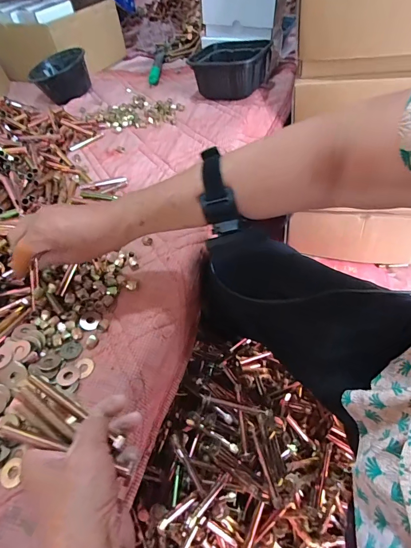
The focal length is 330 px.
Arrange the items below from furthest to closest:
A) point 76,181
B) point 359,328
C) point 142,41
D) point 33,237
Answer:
1. point 142,41
2. point 76,181
3. point 359,328
4. point 33,237

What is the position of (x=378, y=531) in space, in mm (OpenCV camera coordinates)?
(152, 226, 292)

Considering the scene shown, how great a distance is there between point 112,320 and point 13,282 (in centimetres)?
14.8

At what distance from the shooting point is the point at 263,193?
13.11 inches

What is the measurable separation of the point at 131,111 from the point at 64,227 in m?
0.538

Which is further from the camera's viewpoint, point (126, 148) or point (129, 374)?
point (126, 148)

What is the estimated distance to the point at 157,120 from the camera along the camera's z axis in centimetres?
73.8

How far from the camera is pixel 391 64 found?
0.627 m

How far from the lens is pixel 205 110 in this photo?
2.427 feet

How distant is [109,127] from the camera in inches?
29.23

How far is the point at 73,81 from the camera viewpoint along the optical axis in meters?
0.838

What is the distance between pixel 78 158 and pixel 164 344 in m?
0.463

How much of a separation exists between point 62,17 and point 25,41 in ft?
0.427

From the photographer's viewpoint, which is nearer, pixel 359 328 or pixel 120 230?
pixel 120 230

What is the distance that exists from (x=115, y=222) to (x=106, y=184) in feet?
0.883

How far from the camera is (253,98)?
745mm

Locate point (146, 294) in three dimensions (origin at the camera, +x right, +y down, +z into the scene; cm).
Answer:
(-7.6, 2.6, 42.9)

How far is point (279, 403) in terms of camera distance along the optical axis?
0.579 m

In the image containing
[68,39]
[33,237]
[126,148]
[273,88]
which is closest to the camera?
[33,237]

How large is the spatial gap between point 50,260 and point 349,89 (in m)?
0.666

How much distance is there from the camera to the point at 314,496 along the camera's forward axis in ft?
1.813

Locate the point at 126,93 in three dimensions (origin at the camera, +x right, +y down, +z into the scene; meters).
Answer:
(-0.207, -0.471, 0.867)

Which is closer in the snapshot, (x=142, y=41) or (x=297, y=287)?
(x=297, y=287)
